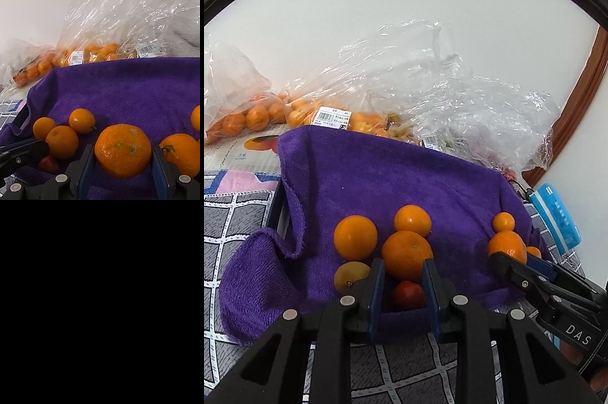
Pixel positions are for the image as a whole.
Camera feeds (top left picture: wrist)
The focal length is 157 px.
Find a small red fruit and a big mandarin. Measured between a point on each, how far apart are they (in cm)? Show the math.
Small red fruit: pixel (49, 164), depth ≈ 15.1 cm
Big mandarin: pixel (122, 151), depth ≈ 10.0 cm
Gap in the image plane ≈ 8.7 cm
Depth gap = 15.1 − 10.0 = 5.1 cm
Total distance = √(gap in the image plane² + depth gap²) = √(8.7² + 5.1²) = 10.1 cm
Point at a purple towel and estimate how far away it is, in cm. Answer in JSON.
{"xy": [145, 89], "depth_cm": 23.2}
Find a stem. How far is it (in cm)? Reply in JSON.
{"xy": [168, 148], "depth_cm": 11.8}
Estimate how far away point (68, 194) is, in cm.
6.9
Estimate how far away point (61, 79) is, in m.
0.283
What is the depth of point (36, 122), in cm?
18.8
